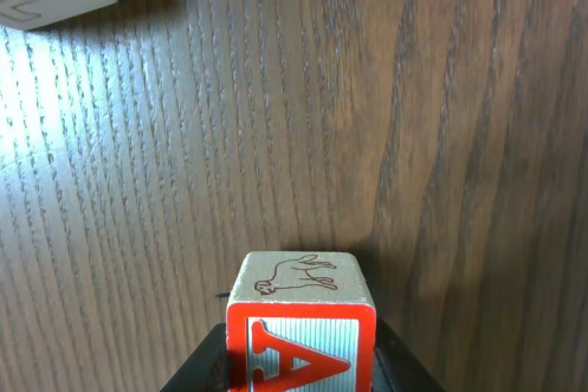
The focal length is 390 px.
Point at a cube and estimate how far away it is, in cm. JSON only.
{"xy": [301, 309], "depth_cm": 7.3}
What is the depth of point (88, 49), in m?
0.104
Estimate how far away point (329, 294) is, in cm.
7.6
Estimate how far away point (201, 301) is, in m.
0.123
